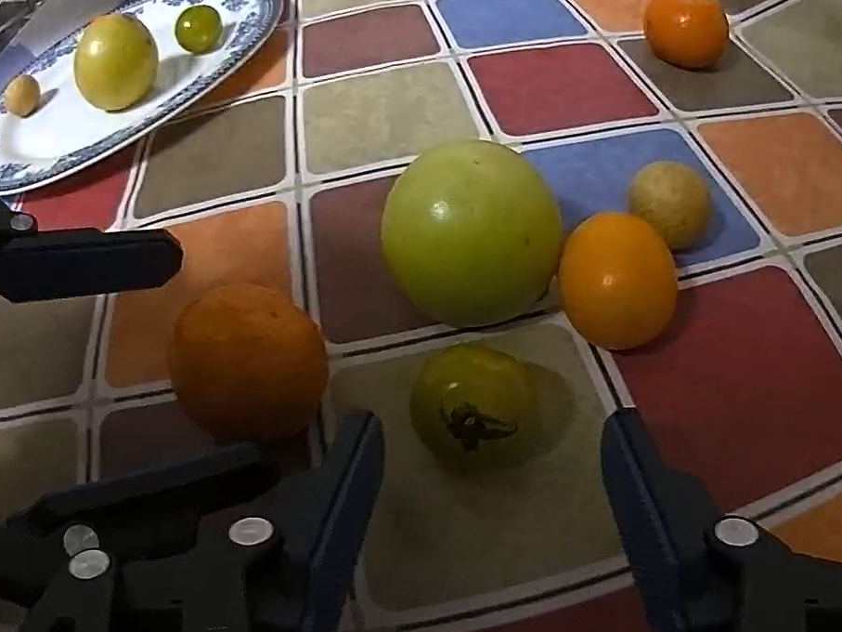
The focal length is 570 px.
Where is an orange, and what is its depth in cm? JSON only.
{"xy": [615, 276], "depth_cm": 14.0}
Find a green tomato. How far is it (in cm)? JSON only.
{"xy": [475, 406], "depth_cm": 12.1}
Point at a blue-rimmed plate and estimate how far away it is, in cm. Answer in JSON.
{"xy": [37, 150], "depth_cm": 23.4}
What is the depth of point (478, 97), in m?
0.237
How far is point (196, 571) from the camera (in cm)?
6.2
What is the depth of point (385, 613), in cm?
11.2
